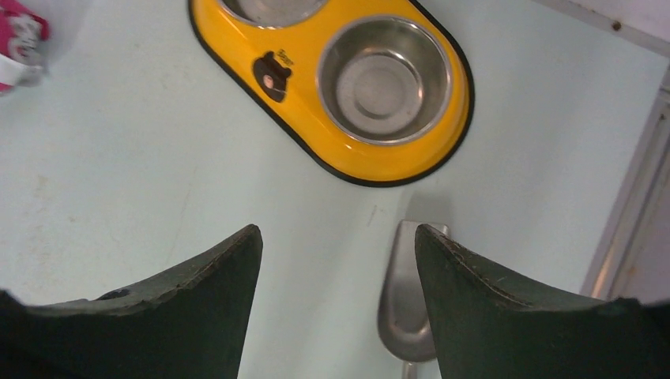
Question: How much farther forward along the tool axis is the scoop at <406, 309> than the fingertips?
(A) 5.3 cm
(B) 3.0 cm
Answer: A

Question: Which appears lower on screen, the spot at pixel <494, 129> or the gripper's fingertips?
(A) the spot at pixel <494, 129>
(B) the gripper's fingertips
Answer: B

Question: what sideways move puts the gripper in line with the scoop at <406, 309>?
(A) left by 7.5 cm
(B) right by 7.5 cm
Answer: B

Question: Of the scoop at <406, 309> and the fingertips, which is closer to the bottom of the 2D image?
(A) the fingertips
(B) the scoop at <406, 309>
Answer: B

